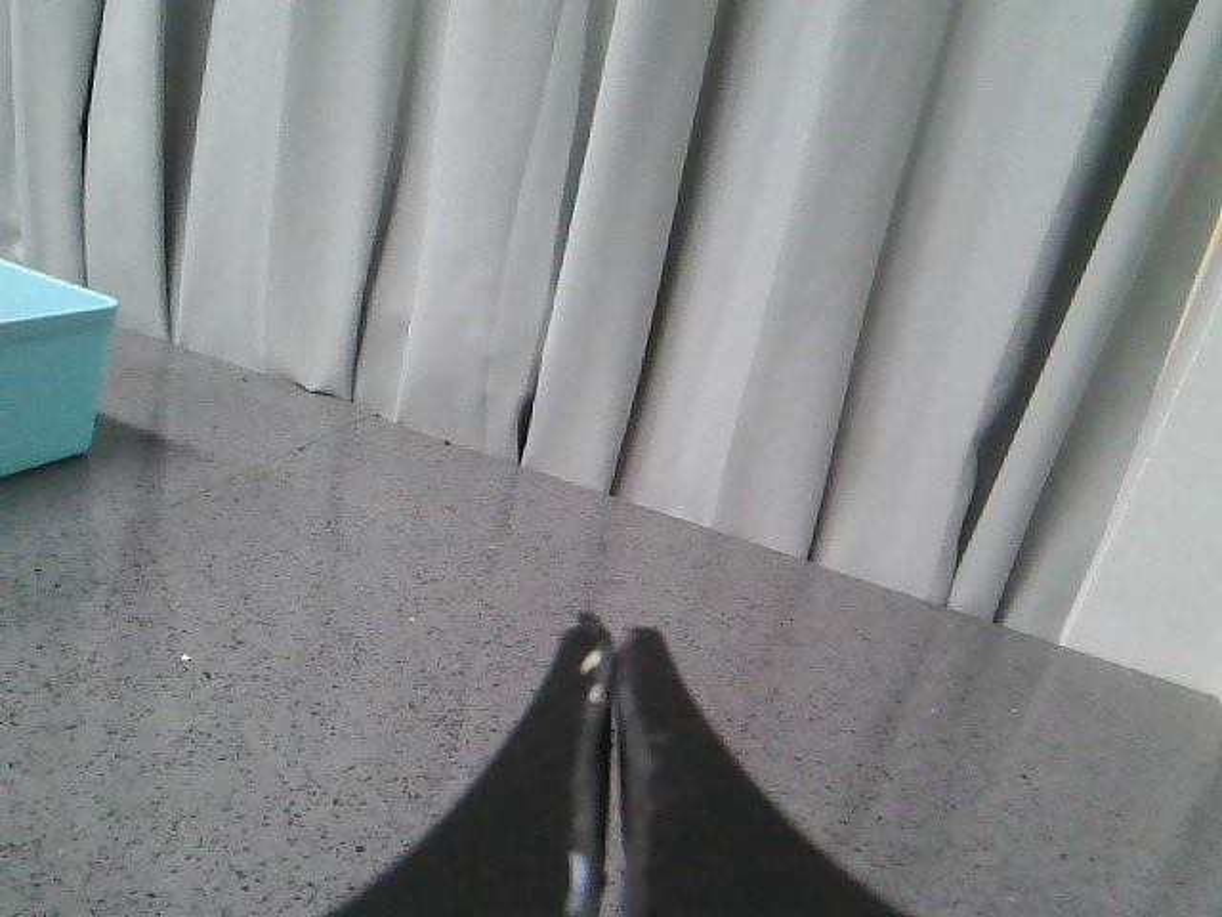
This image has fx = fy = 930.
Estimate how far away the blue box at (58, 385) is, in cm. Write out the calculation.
Physical size ≈ 11.4 cm
Edges: (58, 279), (58, 457)
Size in the image = 457 - 279 = 178 px
Distance = focal length · physical size / size in the image = 930 · 11.4 / 178 = 59.6 cm
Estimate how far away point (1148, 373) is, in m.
0.64
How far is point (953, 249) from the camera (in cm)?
64.9
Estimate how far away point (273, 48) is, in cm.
73.5
